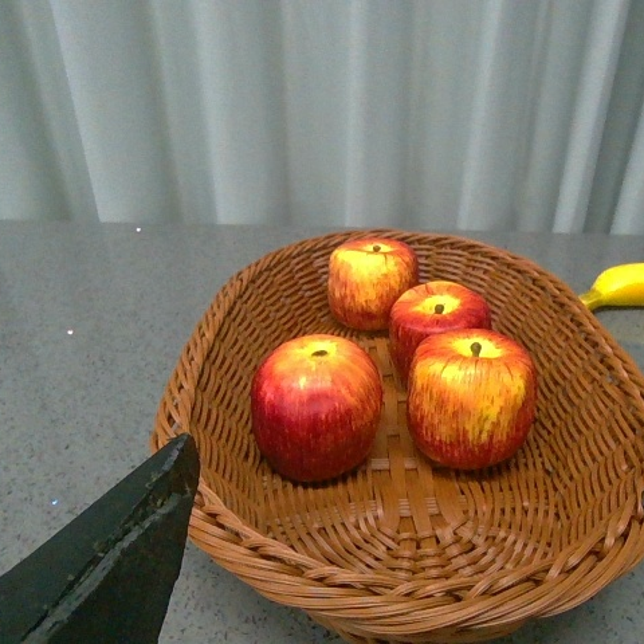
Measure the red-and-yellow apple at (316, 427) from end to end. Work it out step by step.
True size ≈ 7.5 cm
Endpoints: (316, 334), (316, 480)
Apparent size = 480 - 334 = 146 px
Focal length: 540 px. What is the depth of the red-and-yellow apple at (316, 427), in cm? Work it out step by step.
Depth = focal length · true size / apparent size = 540 · 7.5 / 146 = 27.7 cm
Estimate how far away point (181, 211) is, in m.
0.715
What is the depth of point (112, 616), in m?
0.071
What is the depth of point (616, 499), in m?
0.226
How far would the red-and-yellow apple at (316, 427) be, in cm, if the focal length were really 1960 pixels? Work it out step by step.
Depth = focal length · true size / apparent size = 1960 · 7.5 / 146 = 100.7 cm
